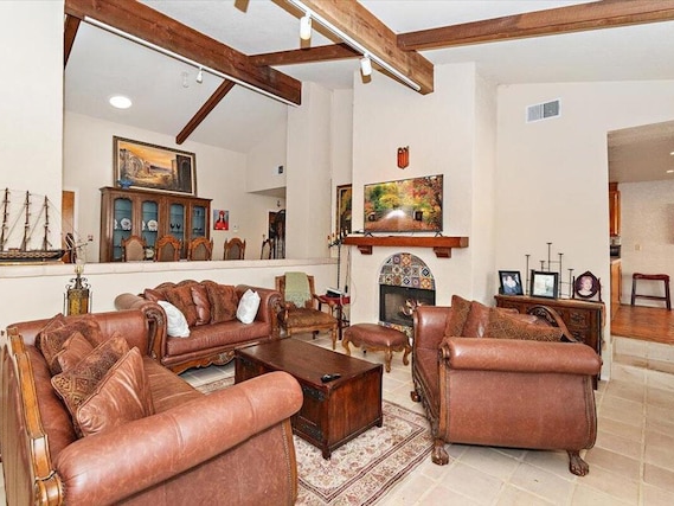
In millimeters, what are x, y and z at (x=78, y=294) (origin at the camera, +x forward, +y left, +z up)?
(3155, 2323, -372)

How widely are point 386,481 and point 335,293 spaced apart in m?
3.21

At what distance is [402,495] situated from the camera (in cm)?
190

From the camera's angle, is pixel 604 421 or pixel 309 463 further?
pixel 604 421

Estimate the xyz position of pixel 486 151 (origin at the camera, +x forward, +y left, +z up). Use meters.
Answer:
(4.32, -1.78, 1.22)

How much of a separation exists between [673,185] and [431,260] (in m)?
4.82

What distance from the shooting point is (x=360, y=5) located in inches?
122

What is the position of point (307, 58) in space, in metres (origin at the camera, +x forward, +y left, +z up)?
(4.55, 0.38, 2.48)

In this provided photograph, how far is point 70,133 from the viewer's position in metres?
5.59

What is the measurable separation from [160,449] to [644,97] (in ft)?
15.9

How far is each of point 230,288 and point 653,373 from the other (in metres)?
4.45

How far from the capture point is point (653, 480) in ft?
6.89

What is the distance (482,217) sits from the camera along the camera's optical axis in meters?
4.28

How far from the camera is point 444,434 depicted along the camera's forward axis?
213 centimetres

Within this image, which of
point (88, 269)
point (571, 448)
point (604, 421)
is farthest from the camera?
point (88, 269)

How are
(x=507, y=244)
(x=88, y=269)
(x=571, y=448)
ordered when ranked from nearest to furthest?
(x=571, y=448) < (x=88, y=269) < (x=507, y=244)

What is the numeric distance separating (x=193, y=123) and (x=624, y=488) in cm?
708

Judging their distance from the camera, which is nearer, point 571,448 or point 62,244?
point 571,448

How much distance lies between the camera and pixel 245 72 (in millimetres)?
5100

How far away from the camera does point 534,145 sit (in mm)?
4212

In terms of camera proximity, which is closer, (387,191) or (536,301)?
(536,301)

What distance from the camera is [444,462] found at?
2182 mm

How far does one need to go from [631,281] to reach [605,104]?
4.10 meters
